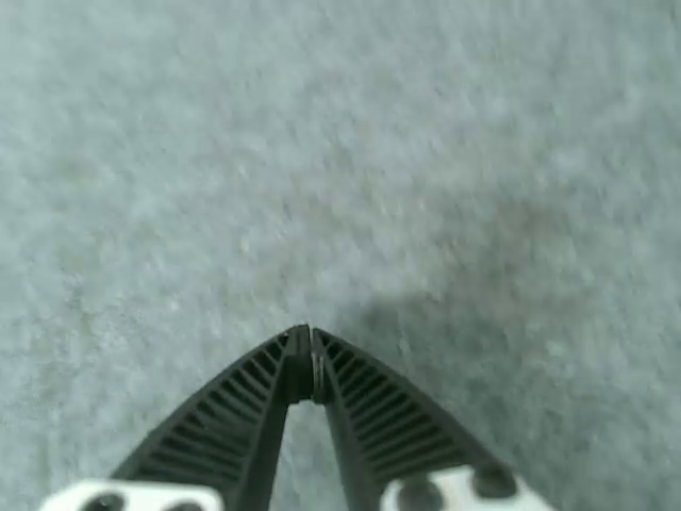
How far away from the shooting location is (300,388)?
0.122m

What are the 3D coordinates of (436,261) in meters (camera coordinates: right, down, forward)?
(0.039, 0.002, 0.189)

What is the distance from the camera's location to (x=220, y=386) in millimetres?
104

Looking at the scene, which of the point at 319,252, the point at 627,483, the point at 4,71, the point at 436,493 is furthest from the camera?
the point at 4,71

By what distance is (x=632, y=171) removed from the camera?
192mm

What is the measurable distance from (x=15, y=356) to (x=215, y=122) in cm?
13.9

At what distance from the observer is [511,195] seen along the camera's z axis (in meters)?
0.197

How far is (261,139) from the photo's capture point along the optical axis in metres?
0.235

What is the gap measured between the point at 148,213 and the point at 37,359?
0.252 ft

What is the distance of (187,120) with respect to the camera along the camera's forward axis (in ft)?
0.822

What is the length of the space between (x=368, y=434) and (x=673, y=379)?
0.121 metres

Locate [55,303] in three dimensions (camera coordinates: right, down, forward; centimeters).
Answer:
(-12.3, 2.1, 21.0)

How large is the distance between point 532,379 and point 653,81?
5.78 inches

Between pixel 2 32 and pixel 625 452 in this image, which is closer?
pixel 625 452

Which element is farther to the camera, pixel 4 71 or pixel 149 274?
pixel 4 71

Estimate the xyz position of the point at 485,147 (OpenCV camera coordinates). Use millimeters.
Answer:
(64, -47, 210)

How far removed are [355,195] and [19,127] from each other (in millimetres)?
203

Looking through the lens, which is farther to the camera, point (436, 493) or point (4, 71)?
point (4, 71)

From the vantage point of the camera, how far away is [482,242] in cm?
18.9

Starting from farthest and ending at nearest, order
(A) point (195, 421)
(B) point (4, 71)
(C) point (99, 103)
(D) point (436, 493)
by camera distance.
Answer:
(B) point (4, 71), (C) point (99, 103), (A) point (195, 421), (D) point (436, 493)

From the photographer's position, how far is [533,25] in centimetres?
23.9

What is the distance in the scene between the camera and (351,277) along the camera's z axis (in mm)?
192

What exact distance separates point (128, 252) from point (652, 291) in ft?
0.692
